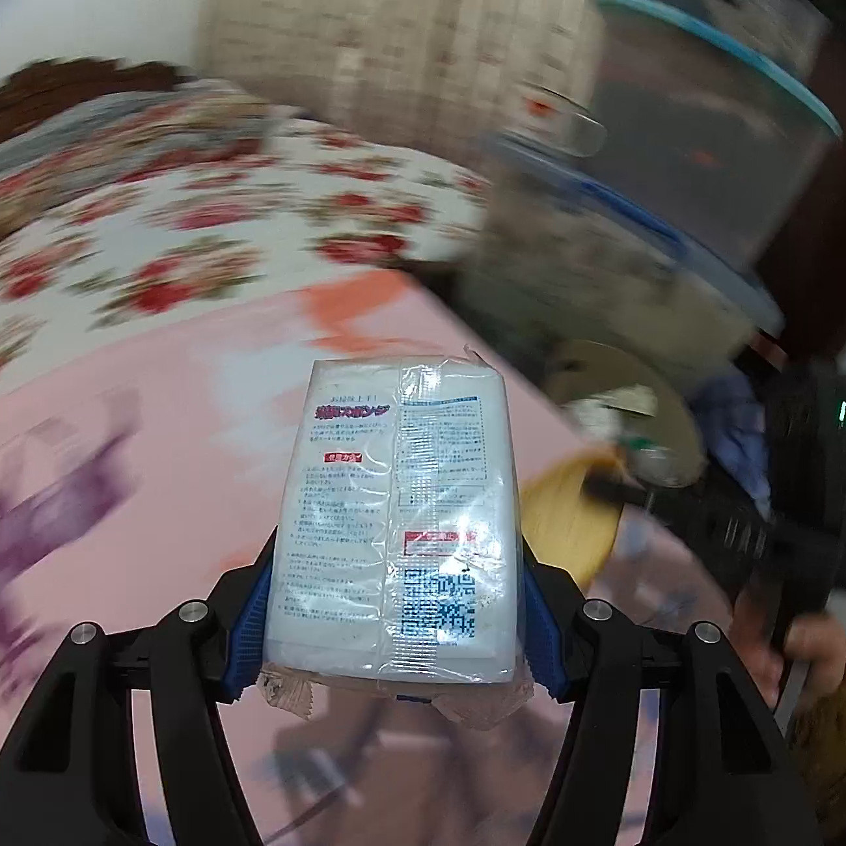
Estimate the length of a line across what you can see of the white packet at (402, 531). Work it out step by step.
True span: about 6.1 cm
Edges: (280, 515), (520, 547)
Apparent span = sqrt((520 - 280)^2 + (547 - 515)^2) = 242 px
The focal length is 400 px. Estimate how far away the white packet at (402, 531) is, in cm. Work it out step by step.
Distance from the camera = focal length * true span / apparent span = 400 * 6.1 / 242 = 10.1 cm
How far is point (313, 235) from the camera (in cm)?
62.3
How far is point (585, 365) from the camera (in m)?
0.466
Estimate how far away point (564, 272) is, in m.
0.466
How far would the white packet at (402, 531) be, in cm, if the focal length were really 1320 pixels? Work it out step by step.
Distance from the camera = focal length * true span / apparent span = 1320 * 6.1 / 242 = 33.3 cm
